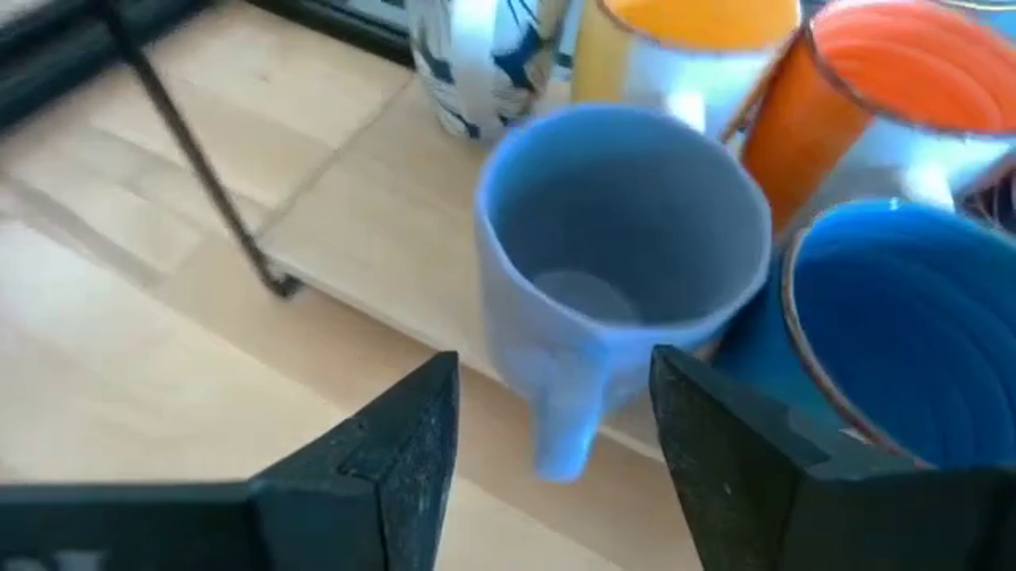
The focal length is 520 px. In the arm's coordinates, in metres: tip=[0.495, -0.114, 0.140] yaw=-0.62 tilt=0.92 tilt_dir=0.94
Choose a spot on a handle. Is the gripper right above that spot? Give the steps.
Handle: pixel (565, 421)
Going straight down, the gripper lands at: (544, 428)
Error right in the image: about 0.005 m
Error up in the image: about 0.001 m
Image right, in the arm's axes = (cos(yaw), sin(yaw)) = (cos(-0.62), sin(-0.62)) = (0.814, -0.581)
Image up, in the arm's axes = (-sin(yaw), cos(yaw)) = (0.581, 0.814)
Move = error right * image right + error up * image up = 0.005 * (0.814, -0.581) + 0.001 * (0.581, 0.814) = (0.005, -0.002) m
Goal = tip + move = (0.495, -0.114) + (0.005, -0.002) = (0.500, -0.116) m
Distance to move = sqrt(0.005^2 + (-0.002)^2) = 0.005 m
Lined up (within 0.02 m)? 0.005 < 0.02, so yes
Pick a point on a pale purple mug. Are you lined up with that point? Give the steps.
Pale purple mug: pixel (626, 238)
Going straight down, the gripper lands at: (544, 428)
Error right in the image: about 0.035 m
Error up in the image: about 0.079 m
Image right, in the arm's axes = (cos(yaw), sin(yaw)) = (cos(-0.62), sin(-0.62)) = (0.814, -0.581)
Image up, in the arm's axes = (-sin(yaw), cos(yaw)) = (0.581, 0.814)
Move = error right * image right + error up * image up = 0.035 * (0.814, -0.581) + 0.079 * (0.581, 0.814) = (0.074, 0.044) m
Goal = tip + move = (0.495, -0.114) + (0.074, 0.044) = (0.569, -0.070) m
Distance to move = sqrt(0.074^2 + 0.044^2) = 0.086 m
Lined up (within 0.02 m)? 0.086 >= 0.02, so no
